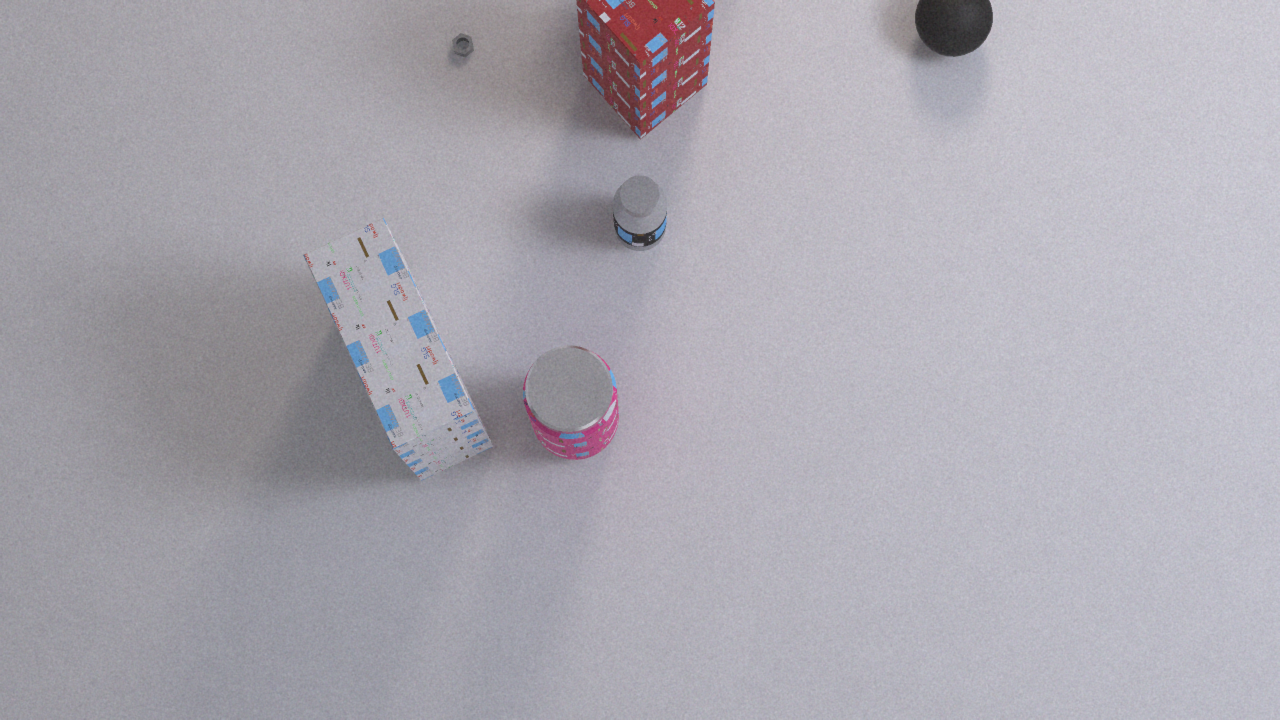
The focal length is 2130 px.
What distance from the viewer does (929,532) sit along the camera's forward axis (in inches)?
65.79

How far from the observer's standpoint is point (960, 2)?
1.680 metres

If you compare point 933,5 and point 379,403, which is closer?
point 379,403

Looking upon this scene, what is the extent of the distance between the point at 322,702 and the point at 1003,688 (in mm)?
529

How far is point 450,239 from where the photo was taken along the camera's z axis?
67.42 inches

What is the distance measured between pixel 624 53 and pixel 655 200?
0.406 ft

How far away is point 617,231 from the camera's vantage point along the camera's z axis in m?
1.685

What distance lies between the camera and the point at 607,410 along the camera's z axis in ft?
5.077

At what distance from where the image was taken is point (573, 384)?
60.71 inches

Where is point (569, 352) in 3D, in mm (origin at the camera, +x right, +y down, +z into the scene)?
(-51, -5, 1546)

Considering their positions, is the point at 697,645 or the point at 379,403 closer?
the point at 379,403

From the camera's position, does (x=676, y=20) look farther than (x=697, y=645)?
No

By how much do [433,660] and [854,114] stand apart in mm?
553

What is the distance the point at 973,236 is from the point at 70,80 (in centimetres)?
74.5

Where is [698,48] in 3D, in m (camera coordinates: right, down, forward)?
(0.044, -0.237, 1.614)

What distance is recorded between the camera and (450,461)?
165.5 cm

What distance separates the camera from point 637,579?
1665 mm
